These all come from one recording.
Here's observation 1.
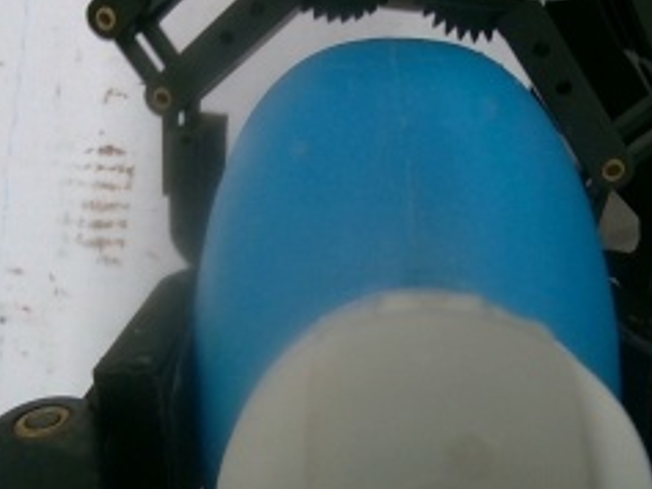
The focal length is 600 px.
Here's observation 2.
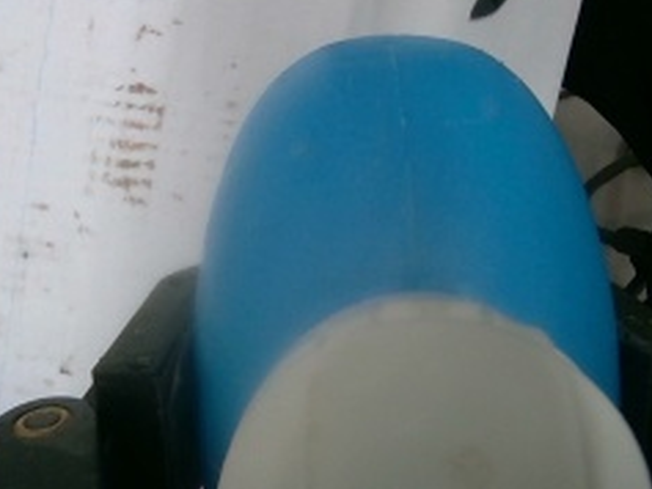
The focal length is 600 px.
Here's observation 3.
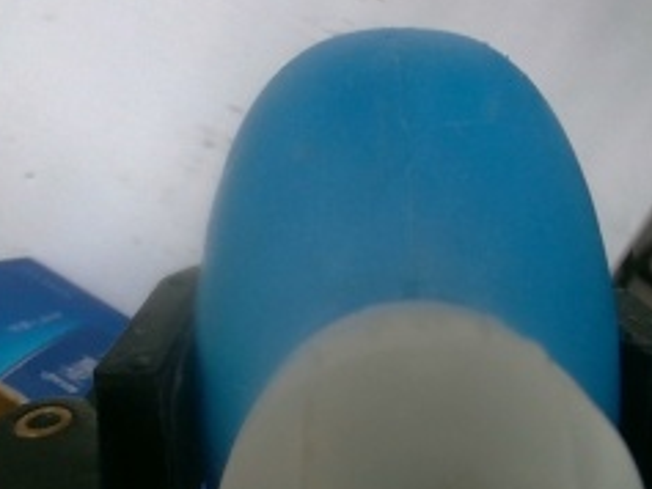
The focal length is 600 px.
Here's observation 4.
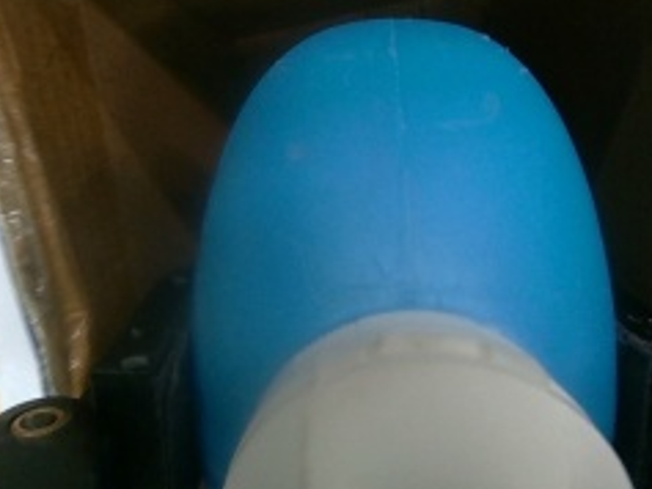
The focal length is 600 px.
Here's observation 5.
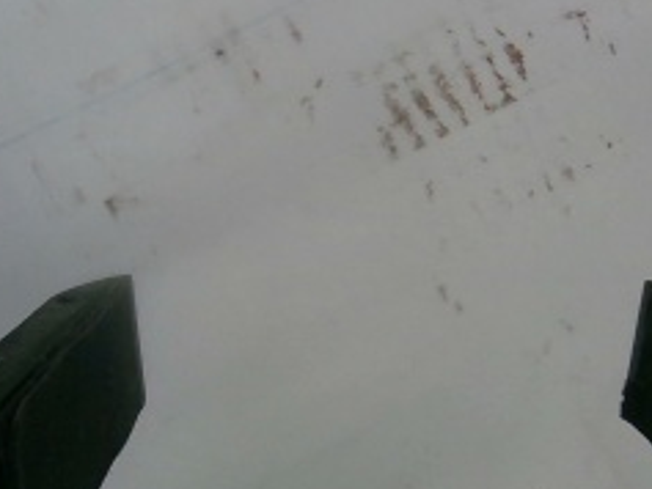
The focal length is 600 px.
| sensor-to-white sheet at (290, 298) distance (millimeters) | 255 |
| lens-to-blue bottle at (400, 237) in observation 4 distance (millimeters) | 64 |
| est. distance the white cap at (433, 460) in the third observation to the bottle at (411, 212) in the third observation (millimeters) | 28 |
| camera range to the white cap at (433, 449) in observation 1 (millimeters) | 54 |
